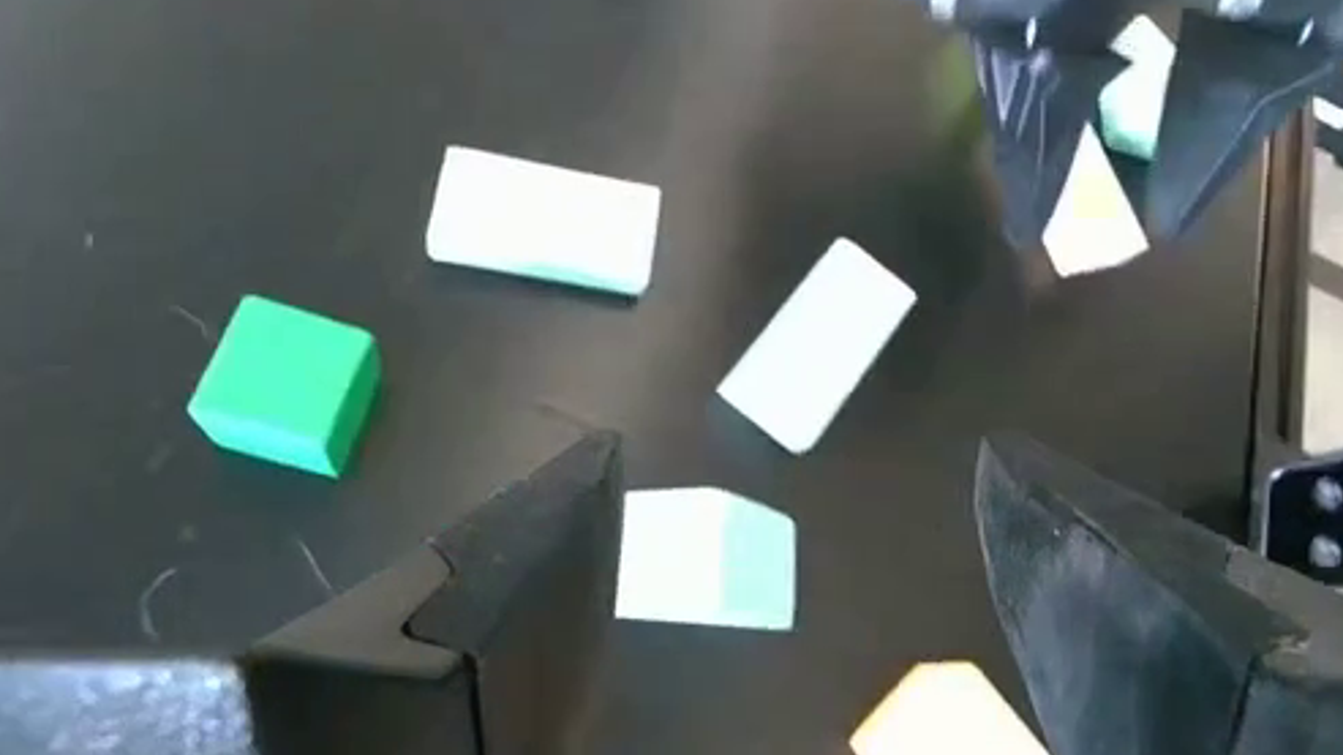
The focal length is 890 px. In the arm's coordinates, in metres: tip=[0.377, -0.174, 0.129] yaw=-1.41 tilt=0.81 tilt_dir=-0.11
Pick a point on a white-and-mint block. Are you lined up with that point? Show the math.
White-and-mint block: at (704, 562)
Going straight down, the gripper lands at: (646, 595)
Offset right in the picture ≈ 0.013 m
Offset up in the picture ≈ 0.008 m
Picture right, in the arm's axes = (cos(yaw), sin(yaw)) = (cos(-1.41), sin(-1.41)) = (0.160, -0.987)
Picture up, in the arm's axes = (-sin(yaw), cos(yaw)) = (0.987, 0.160)
Move = offset right × picture right + offset up × picture up = 0.013 × (0.160, -0.987) + 0.008 × (0.987, 0.160) = (0.010, -0.012) m
Goal = tip + move = (0.377, -0.174) + (0.010, -0.012) = (0.387, -0.186) m
Length of the move = √(0.010² + (-0.012)²) = 0.016 m
Lined up (within 0.02 m)? 0.016 < 0.02, so yes
